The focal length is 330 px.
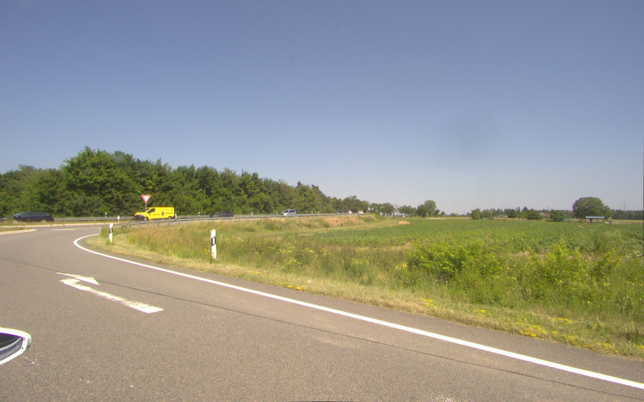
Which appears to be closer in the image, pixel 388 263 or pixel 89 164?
pixel 388 263

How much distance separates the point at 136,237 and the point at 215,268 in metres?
12.0

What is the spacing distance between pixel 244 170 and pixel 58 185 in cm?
3413

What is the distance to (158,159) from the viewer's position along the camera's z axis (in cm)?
5932

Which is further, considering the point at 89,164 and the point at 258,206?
the point at 258,206

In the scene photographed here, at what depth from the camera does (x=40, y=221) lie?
32.0 meters

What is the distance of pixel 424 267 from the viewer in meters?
9.06

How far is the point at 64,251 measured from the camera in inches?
503

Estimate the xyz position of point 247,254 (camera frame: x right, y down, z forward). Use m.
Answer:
(-3.14, 1.90, 13.81)

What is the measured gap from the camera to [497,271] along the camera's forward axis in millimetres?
7576

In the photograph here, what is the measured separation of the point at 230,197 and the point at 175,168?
38.7 ft

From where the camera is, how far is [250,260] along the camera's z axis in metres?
11.9

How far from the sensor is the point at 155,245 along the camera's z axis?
15497 millimetres

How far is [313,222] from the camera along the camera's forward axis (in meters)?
64.8

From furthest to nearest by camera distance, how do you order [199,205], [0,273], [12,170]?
1. [12,170]
2. [199,205]
3. [0,273]

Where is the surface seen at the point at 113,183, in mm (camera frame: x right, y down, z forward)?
(-30920, -3400, 48652)

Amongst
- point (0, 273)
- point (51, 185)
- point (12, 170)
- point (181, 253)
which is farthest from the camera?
point (12, 170)

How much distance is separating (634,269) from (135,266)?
12508 mm

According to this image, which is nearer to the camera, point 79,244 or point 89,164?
point 79,244

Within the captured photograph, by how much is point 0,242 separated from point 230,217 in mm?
30717

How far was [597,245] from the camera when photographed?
1608 cm

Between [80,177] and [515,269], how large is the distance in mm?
53953

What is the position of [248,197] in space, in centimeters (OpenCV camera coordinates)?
(-1603, -201, 7104)
